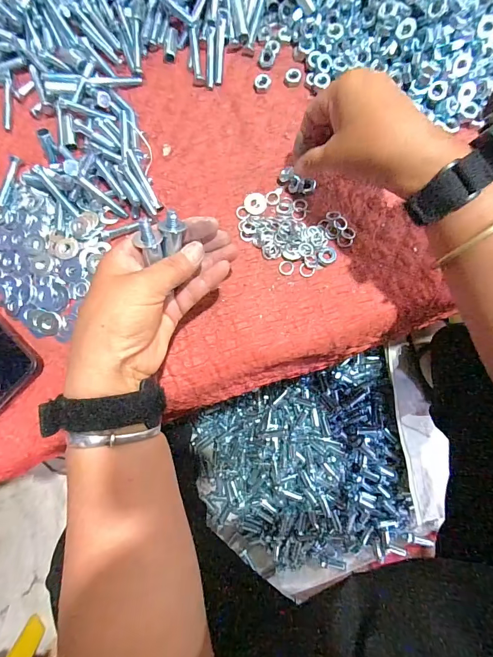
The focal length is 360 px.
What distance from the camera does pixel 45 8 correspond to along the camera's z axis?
15.15 inches

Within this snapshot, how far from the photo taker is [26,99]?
0.392m

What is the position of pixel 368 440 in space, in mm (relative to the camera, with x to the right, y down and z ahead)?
(220, 202, 651)

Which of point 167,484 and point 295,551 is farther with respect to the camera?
point 295,551

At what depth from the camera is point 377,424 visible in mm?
663

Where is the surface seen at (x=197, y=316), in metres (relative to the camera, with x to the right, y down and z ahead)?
(-0.046, -0.012, 0.335)

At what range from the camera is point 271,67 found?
0.381m

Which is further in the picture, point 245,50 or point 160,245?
point 245,50

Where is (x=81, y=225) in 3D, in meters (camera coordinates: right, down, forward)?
(-0.162, -0.101, 0.354)

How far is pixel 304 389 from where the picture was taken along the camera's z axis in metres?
0.674

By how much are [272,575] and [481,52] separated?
0.826 metres

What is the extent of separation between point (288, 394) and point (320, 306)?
371mm

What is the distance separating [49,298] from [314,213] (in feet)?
0.879

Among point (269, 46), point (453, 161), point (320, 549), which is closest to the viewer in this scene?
point (453, 161)

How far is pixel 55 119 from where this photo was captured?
0.386 m

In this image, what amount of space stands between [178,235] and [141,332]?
80 mm

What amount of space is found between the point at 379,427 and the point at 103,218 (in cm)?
57.1

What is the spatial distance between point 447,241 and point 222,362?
201 millimetres

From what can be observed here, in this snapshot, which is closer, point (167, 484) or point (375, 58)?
point (167, 484)

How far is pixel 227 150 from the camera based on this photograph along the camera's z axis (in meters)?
0.367

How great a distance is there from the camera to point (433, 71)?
1.098 ft

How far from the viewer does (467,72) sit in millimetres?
335

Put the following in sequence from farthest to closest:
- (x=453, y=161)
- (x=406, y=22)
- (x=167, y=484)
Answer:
(x=406, y=22)
(x=167, y=484)
(x=453, y=161)
